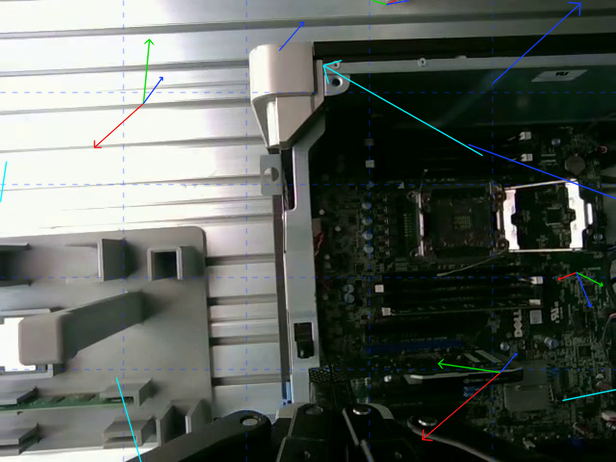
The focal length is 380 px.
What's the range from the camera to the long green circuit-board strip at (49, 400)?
0.355 m
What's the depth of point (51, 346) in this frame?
0.232 m
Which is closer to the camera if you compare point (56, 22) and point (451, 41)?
point (451, 41)
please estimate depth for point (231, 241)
0.381 m
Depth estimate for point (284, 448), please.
0.088 m
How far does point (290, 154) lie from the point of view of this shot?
0.230 m
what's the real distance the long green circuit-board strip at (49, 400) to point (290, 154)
0.333 m
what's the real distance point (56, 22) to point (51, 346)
0.339 m
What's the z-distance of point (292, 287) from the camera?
0.212 m
